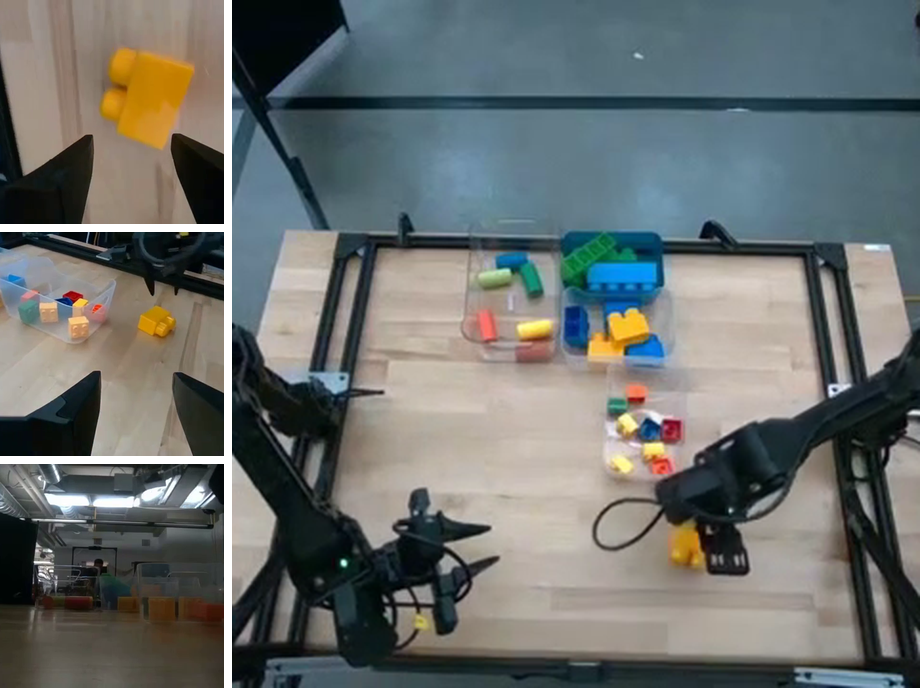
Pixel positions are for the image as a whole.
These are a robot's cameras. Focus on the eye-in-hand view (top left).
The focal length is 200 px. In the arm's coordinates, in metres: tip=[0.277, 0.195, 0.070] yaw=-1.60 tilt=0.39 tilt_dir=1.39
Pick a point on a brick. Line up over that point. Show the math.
Brick: at (150, 98)
Where the gripper would land: (149, 121)
Offset right in the picture ≈ -0.001 m
Offset up in the picture ≈ 0.017 m
Picture right, in the arm's axes = (cos(yaw), sin(yaw)) = (cos(-1.60), sin(-1.60)) = (-0.029, -1.000)
Picture up, in the arm's axes = (-sin(yaw), cos(yaw)) = (1.000, -0.029)
Move = offset right · picture right + offset up · picture up = -0.001 · (-0.029, -1.000) + 0.017 · (1.000, -0.029) = (0.017, 0.001) m
Target = tip + move = (0.277, 0.195) + (0.017, 0.001) = (0.294, 0.196) m
Length of the move = √(0.017² + 0.001²) = 0.017 m
Lined up before the move (within 0.02 m)? 0.017 < 0.02, so yes
